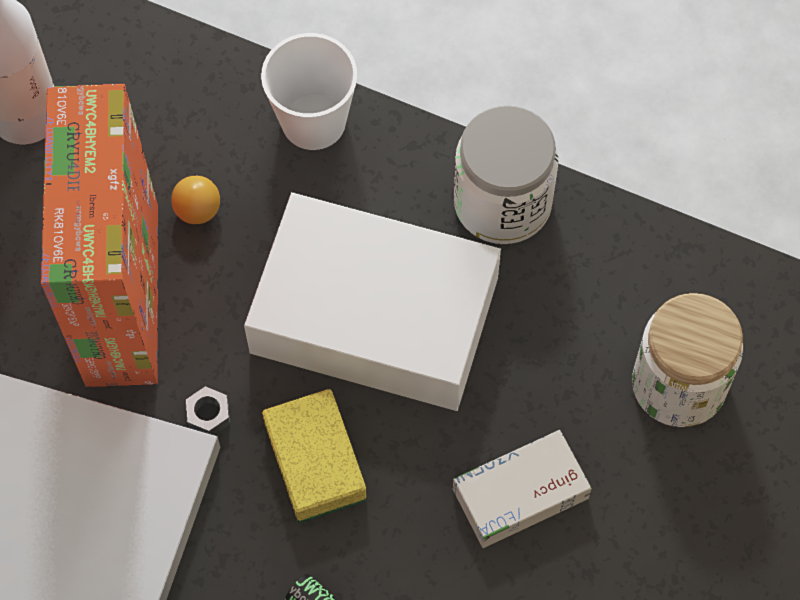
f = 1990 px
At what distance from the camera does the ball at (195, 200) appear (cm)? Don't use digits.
One hundred sixty-one centimetres
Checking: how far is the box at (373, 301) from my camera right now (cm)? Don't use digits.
One hundred fifty-five centimetres
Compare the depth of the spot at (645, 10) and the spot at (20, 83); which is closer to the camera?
The spot at (20, 83)
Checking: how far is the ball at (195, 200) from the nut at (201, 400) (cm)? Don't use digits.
Sixteen centimetres
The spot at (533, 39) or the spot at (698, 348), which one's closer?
The spot at (698, 348)
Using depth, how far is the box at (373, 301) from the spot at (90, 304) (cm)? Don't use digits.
Twenty-three centimetres
